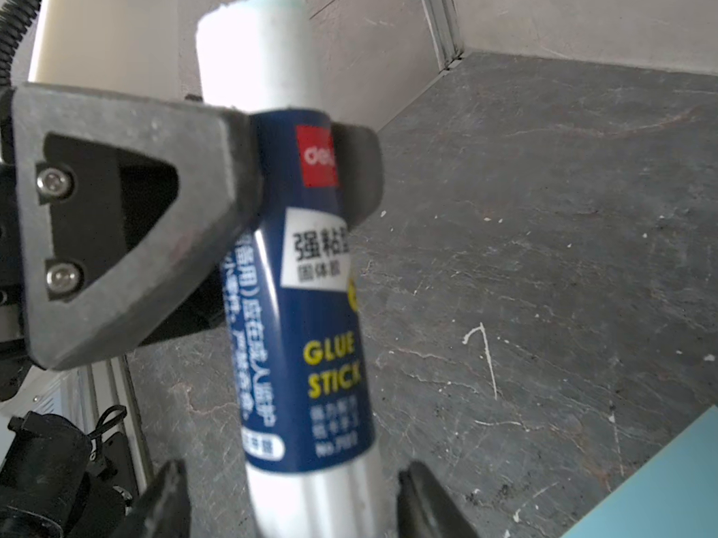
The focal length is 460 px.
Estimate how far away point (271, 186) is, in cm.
7.5
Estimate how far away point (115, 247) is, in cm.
11.4
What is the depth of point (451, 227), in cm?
51.5
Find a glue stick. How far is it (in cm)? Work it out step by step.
Pixel: (306, 319)
Edge pixels: (222, 286), (352, 270)
Size in pixels = sqrt((352 - 222)^2 + (286 - 270)^2) = 131 px
True size: about 2.2 cm
Depth = focal length * true size / size in pixels = 460 * 2.2 / 131 = 7.7 cm
